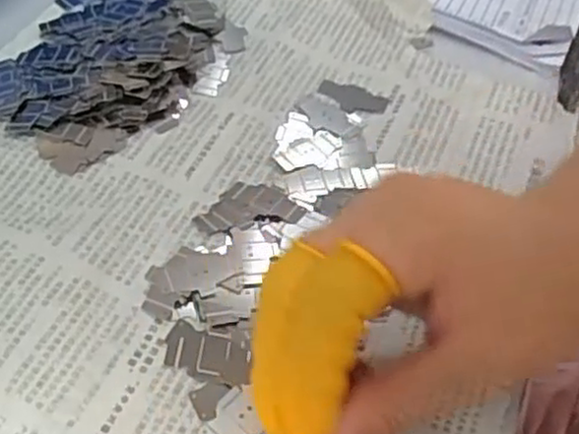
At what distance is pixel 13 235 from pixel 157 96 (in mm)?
100

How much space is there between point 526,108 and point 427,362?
0.207 meters

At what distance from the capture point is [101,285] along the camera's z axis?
26.0 centimetres

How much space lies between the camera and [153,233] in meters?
0.282

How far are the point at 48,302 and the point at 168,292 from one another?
0.046m

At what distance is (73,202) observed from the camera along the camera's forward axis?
28.5cm

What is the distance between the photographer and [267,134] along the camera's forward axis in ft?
1.094

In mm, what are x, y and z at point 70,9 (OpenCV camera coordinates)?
(-118, -111, 369)

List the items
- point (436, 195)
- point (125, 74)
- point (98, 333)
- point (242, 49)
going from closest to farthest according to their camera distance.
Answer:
point (436, 195)
point (98, 333)
point (125, 74)
point (242, 49)

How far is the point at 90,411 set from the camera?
0.745ft

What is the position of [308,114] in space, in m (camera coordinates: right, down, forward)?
(0.007, -0.048, 0.347)

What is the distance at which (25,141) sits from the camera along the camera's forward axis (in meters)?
0.299

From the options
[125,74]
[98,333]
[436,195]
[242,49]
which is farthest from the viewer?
[242,49]

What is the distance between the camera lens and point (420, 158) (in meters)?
0.343

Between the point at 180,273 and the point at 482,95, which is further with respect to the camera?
the point at 482,95

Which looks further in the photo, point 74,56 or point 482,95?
point 482,95

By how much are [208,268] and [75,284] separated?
52mm

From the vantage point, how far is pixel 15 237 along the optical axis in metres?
0.264

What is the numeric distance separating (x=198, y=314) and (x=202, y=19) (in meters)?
0.182

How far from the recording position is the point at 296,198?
1.013 ft

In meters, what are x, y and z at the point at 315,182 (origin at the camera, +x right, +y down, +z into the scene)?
(0.010, -0.014, 0.316)

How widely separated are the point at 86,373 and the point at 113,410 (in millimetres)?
17
